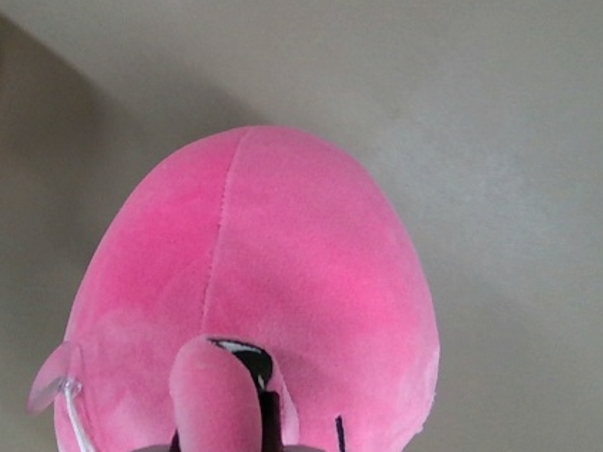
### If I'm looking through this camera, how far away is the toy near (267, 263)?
183 mm

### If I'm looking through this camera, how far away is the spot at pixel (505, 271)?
442 mm

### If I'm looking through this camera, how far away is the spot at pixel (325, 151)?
219 mm

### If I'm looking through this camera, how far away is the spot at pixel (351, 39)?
422 mm

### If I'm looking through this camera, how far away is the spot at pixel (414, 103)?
426 mm

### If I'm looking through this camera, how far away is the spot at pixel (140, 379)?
160 mm

